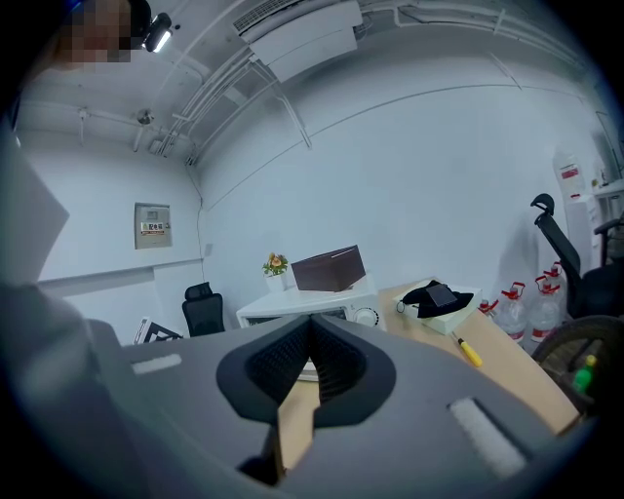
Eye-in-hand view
**Which of these two is further from the camera: pixel (278, 178), pixel (398, 267)?**
Pixel (278, 178)

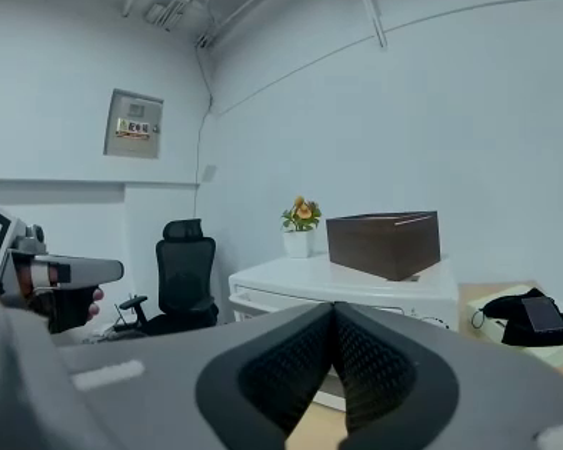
**Which of these two is further from the camera: pixel (270, 73), pixel (233, 223)?**
Pixel (233, 223)

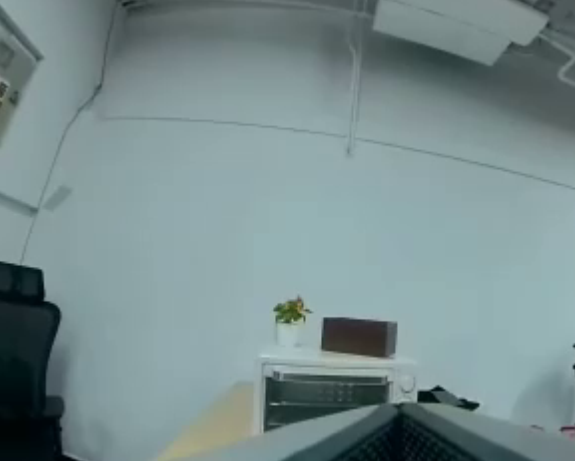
**Which of these two is further from the camera: pixel (298, 98), pixel (214, 288)?**
Pixel (298, 98)

